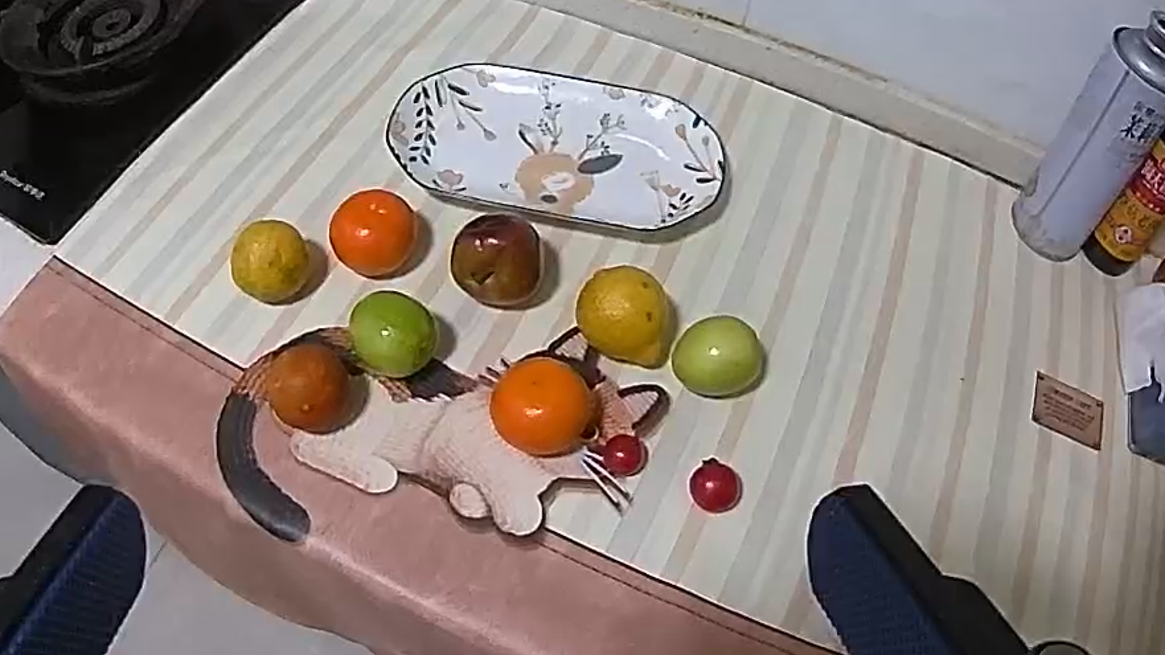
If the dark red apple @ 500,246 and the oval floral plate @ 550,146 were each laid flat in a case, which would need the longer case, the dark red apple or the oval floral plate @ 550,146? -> the oval floral plate
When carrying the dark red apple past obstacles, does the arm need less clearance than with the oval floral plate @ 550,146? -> yes
